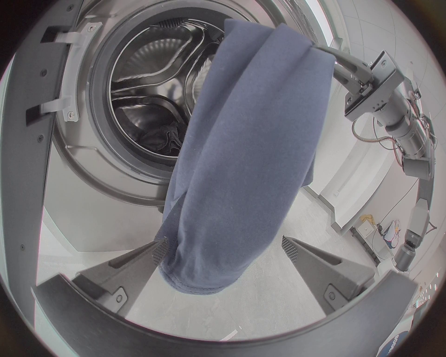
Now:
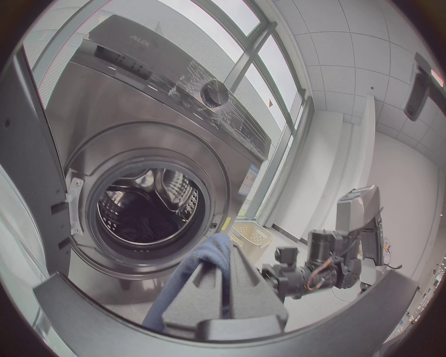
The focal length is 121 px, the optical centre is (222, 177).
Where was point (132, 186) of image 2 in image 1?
[154, 97]
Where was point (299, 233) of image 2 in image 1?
[319, 190]
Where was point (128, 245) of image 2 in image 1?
[148, 154]
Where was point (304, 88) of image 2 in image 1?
[341, 38]
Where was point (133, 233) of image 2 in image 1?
[158, 143]
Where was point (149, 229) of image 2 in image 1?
[178, 141]
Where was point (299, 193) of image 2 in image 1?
[326, 148]
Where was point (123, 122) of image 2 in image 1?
out of view
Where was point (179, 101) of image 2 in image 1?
out of view
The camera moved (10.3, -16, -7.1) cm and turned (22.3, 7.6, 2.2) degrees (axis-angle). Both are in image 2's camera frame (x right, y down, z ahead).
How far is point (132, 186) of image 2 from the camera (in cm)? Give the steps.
Same point in image 1: (154, 97)
Lens distortion: too large to triangulate
Depth by eye ≈ 43.4 cm
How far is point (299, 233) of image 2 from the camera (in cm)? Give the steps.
Same point in image 1: (319, 190)
Lens distortion: too large to triangulate
Depth by eye ≈ 190.4 cm
